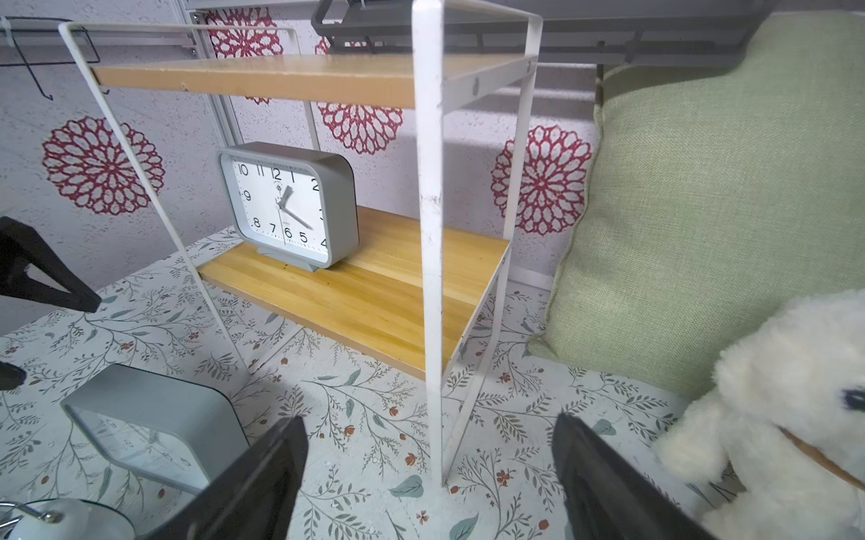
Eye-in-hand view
To aim at the grey clock at pixel 289,186, where should the TCP go, across and up or down? (in millimeters) Answer in JSON. Count right and up as positive.
=> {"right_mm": -138, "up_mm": 20}
If we only count the gripper's forward direction, how far is the grey clock at pixel 289,186 from the fingertips? (in millimeters) Answer in JSON.
=> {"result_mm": 231}
